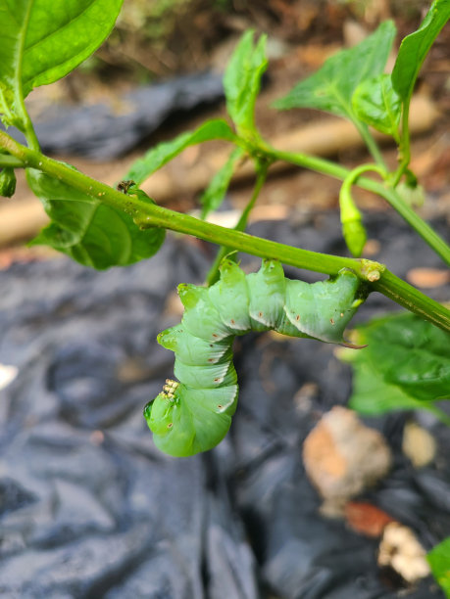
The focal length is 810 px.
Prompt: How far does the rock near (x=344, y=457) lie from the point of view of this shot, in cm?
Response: roughly 36.9 cm

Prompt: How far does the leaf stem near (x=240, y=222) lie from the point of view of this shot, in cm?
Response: roughly 21.7 cm

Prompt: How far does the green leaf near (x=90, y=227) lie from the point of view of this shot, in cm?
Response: roughly 20.5 cm

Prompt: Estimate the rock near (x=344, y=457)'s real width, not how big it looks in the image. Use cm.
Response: roughly 4.8 cm

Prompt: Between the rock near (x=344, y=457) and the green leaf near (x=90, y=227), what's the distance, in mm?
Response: roughly 207 mm

